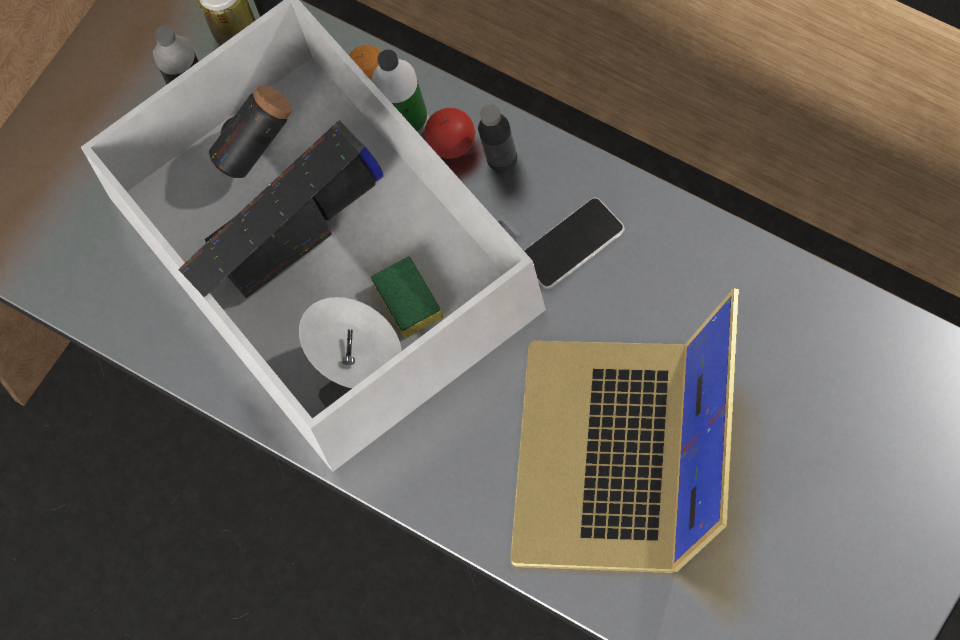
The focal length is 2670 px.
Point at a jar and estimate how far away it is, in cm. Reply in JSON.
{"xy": [250, 132], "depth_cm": 404.1}
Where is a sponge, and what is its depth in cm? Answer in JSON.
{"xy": [407, 297], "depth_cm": 398.7}
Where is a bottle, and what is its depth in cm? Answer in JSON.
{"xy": [497, 139], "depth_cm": 400.4}
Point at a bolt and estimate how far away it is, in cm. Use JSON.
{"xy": [348, 357], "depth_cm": 387.7}
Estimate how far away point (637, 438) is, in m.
3.870
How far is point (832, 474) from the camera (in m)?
3.821
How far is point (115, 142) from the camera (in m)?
4.044
